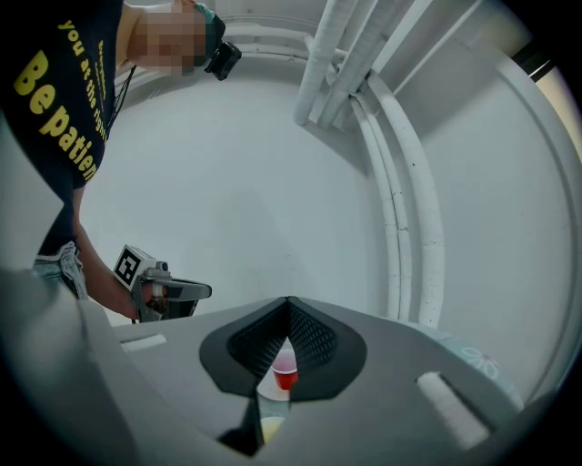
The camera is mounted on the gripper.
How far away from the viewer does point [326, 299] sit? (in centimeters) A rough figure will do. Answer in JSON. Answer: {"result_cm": 76}
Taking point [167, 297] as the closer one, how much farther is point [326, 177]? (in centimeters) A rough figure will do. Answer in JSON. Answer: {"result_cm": 71}
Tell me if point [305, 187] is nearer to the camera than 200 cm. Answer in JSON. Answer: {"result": true}
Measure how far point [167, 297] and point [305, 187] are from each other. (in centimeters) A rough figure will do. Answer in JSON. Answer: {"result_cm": 83}
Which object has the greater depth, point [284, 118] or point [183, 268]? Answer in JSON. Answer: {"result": "point [284, 118]"}
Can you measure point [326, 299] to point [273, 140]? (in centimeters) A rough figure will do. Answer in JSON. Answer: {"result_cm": 111}
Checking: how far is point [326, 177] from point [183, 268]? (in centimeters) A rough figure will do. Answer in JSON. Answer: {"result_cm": 105}
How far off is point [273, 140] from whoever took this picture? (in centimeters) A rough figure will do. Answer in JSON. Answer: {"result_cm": 86}
